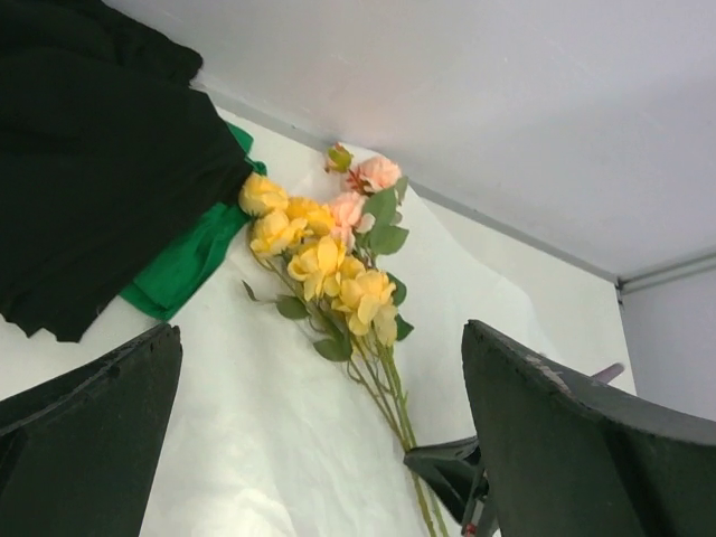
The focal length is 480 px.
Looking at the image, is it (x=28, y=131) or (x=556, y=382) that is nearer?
(x=556, y=382)

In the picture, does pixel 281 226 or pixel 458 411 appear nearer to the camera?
pixel 281 226

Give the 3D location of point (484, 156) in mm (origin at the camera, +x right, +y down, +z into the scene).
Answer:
(159, -142, 624)

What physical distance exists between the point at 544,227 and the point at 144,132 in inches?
24.01

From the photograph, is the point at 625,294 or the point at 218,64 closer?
the point at 218,64

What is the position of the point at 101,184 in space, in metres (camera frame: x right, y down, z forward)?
(-0.197, -0.065, 0.356)

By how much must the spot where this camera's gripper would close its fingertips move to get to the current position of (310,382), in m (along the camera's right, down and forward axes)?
(-0.034, 0.090, 0.314)

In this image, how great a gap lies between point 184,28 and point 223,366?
1.057 feet

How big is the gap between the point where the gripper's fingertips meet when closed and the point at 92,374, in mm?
68

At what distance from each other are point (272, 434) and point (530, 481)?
35.6 centimetres

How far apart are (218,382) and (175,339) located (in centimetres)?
28.7

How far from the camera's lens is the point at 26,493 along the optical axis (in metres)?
0.07

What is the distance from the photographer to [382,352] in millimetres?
511

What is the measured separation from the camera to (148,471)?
11.6 centimetres

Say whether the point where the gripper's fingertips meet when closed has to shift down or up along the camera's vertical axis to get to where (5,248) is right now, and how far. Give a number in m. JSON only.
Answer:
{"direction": "up", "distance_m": 0.033}

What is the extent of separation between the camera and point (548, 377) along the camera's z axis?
97 mm

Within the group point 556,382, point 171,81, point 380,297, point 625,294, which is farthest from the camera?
point 625,294

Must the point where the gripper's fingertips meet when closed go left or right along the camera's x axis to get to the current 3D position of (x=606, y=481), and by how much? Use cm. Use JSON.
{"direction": "right", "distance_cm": 4.9}

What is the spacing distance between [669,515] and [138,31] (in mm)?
493

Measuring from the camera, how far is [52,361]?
341mm

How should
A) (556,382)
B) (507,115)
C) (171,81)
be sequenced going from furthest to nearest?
(507,115)
(171,81)
(556,382)

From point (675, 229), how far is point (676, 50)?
377 millimetres

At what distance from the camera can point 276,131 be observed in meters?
0.55

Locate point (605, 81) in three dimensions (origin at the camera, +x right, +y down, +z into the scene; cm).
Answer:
(25.5, -19.4, 51.5)

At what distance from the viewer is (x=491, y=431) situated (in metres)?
0.12

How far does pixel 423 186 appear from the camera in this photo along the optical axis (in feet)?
2.21

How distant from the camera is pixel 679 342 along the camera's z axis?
0.85 metres
